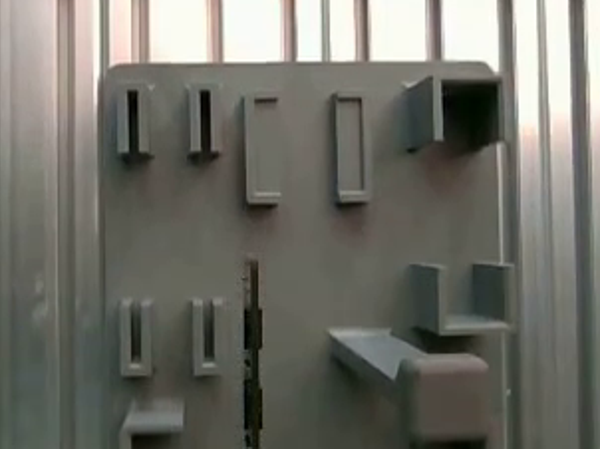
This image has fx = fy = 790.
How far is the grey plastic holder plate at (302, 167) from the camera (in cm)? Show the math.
Physical size ~ 19.4 cm
Opposite edges: (106, 274), (475, 266)
Apparent size = sqrt((475 - 106)**2 + (274 - 266)**2) = 369 px
Distance = focal length * physical size / apparent size = 790 * 19.4 / 369 = 41.5 cm
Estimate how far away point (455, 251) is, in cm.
41.4
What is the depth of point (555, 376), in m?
0.420
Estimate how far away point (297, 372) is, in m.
0.412
